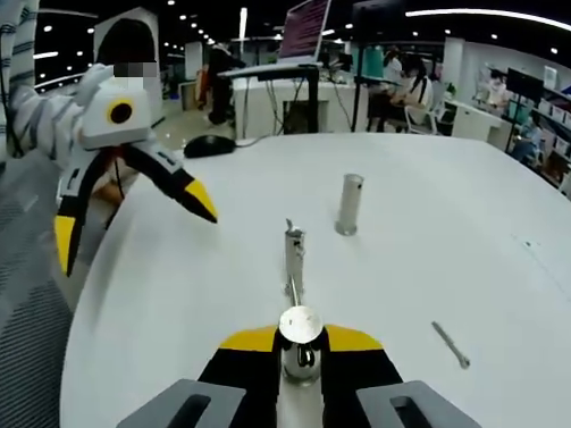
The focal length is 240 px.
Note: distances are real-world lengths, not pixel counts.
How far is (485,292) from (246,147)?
0.484 metres

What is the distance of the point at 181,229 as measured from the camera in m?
0.270

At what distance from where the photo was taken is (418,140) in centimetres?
58.7

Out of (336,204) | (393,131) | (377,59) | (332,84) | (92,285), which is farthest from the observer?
(393,131)

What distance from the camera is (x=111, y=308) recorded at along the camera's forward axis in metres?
0.172

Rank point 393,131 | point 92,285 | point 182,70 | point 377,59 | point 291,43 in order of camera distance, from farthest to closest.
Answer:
point 182,70, point 393,131, point 377,59, point 291,43, point 92,285

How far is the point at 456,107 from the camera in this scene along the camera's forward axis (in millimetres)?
2436

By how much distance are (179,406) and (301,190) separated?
1.025 feet

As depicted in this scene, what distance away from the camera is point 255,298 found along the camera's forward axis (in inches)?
7.62

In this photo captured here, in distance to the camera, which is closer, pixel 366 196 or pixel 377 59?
pixel 366 196

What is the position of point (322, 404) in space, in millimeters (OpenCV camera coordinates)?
(23, 122, 118)

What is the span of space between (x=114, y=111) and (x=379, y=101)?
2374mm

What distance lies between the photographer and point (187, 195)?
0.748ft

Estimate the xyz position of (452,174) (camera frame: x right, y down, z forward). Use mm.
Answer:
(343, -85, 408)

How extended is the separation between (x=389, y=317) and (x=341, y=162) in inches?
12.10

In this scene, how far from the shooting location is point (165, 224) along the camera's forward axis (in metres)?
0.280

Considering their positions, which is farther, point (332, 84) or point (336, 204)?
point (332, 84)

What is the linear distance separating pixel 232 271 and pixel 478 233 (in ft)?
1.043

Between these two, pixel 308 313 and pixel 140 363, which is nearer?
pixel 308 313

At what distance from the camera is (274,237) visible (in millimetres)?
258

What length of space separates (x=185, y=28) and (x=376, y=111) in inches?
197.44

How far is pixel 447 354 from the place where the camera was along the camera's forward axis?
5.26 inches

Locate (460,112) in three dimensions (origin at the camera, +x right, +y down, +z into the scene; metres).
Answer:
(2.311, -1.381, 2.393)
